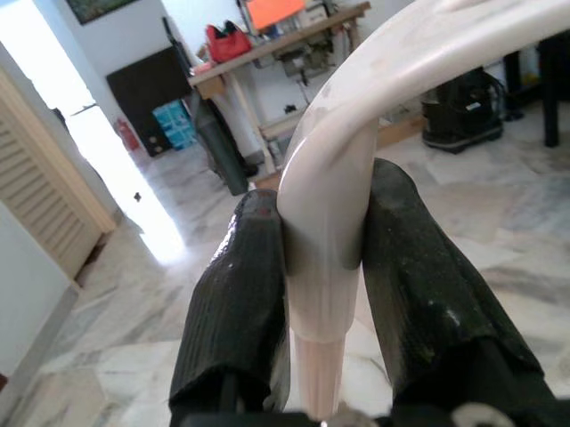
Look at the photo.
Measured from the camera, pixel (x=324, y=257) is 8 cm away.
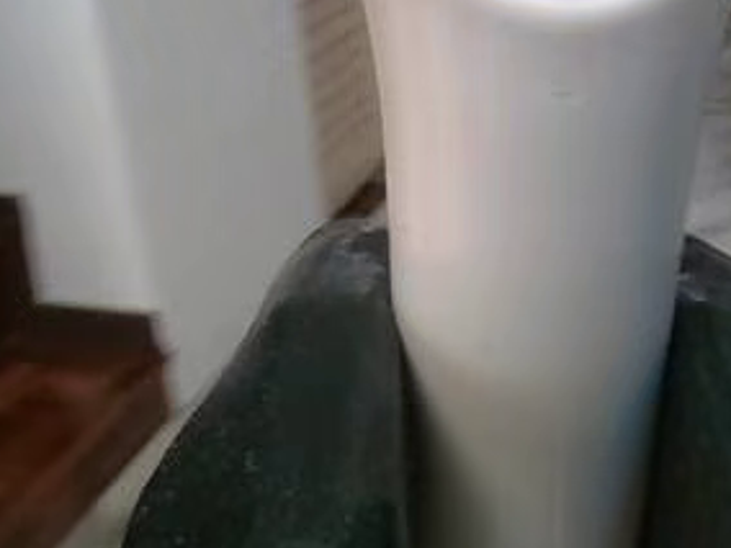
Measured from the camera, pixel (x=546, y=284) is 7 cm away.
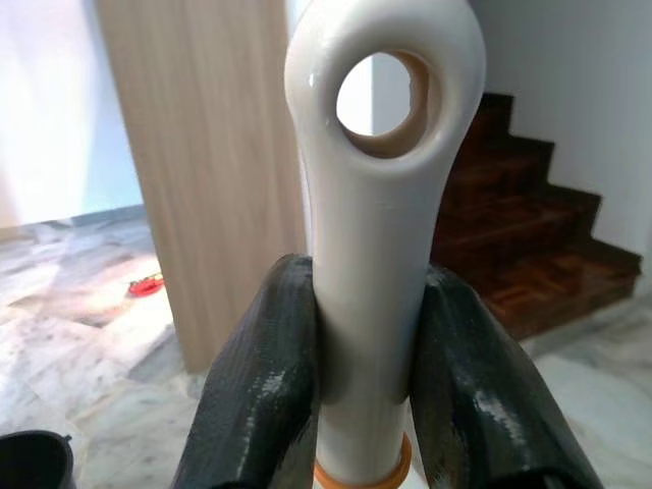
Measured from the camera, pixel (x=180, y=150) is 106 cm away.
